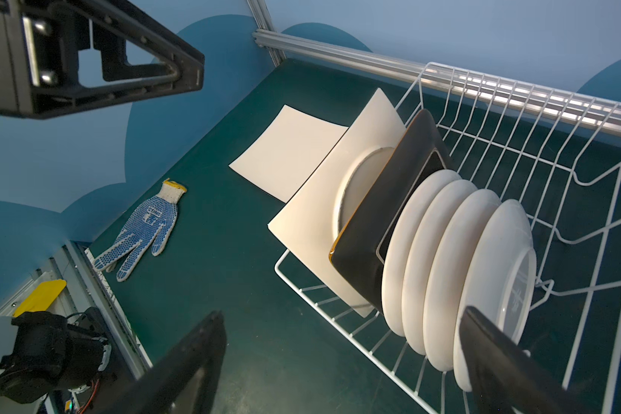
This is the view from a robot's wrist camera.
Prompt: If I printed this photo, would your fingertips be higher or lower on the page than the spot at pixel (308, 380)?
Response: Higher

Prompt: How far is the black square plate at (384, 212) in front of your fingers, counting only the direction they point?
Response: Approx. 15.1 centimeters

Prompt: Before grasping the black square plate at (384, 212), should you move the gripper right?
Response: Yep

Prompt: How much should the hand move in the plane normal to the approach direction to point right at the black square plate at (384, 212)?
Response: 5.1 centimeters right and 5.7 centimeters down

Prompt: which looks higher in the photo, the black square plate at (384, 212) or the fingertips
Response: The black square plate at (384, 212)

